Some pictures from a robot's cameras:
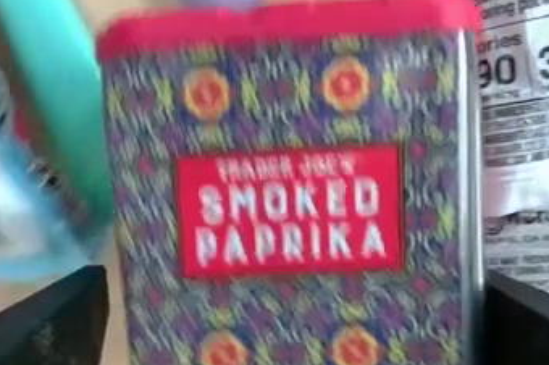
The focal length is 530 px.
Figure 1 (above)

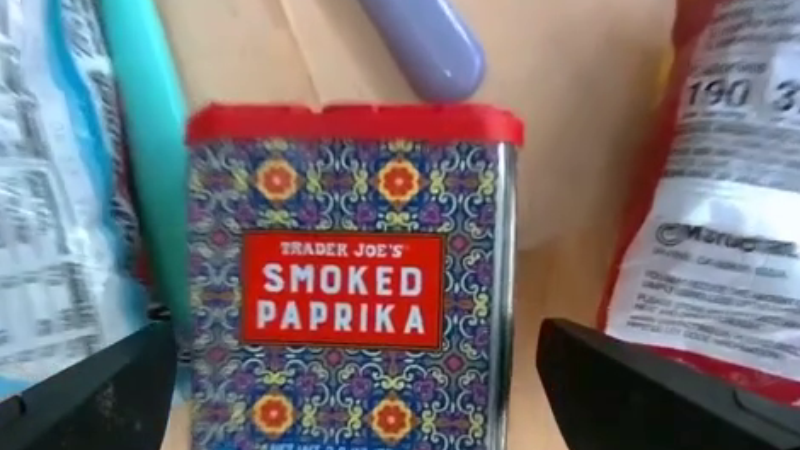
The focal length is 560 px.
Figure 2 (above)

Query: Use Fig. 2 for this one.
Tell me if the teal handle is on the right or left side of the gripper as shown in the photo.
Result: Left
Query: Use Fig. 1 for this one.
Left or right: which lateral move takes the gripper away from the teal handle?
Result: Right
